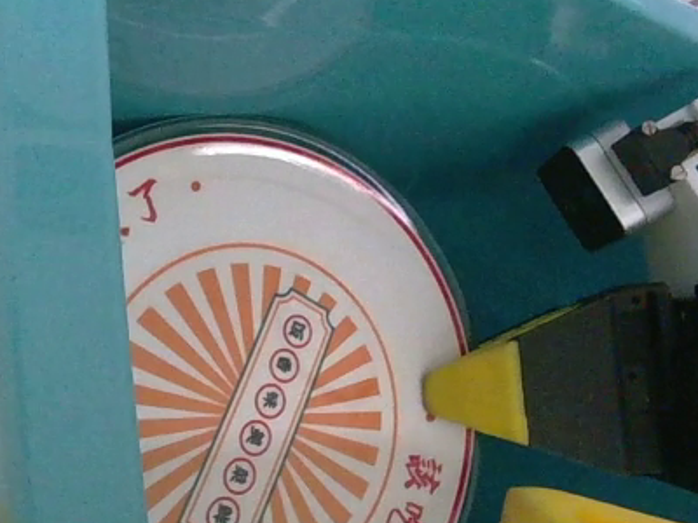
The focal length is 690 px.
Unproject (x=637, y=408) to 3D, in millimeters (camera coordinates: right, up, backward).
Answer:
(95, -49, -238)

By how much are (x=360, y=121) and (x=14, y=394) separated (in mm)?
185

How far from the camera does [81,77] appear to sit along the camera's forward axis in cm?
7.7

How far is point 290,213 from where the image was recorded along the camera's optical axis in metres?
0.225

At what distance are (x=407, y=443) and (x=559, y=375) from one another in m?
0.057

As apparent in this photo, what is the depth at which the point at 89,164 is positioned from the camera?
7.6cm

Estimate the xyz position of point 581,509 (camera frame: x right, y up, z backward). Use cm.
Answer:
(2.8, -3.0, -8.5)

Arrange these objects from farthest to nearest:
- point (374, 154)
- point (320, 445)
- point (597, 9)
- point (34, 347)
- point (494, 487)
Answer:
point (494, 487), point (374, 154), point (320, 445), point (597, 9), point (34, 347)

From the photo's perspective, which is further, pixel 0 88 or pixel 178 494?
pixel 178 494

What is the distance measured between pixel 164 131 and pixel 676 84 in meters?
0.185

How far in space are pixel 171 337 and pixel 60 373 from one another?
0.131m

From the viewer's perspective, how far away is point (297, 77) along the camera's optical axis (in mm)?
194

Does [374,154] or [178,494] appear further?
[374,154]

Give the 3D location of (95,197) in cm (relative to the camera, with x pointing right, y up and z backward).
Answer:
(-2.9, 0.7, -7.6)

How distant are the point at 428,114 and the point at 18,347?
0.646 feet

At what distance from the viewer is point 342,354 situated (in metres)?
0.235

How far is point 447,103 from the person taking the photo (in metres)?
0.239

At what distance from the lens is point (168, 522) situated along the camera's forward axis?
19.2 cm

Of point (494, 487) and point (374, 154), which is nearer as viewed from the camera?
point (374, 154)

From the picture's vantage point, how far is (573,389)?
0.235 meters

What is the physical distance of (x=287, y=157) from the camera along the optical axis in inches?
8.71

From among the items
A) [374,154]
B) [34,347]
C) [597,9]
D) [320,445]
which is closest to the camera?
[34,347]
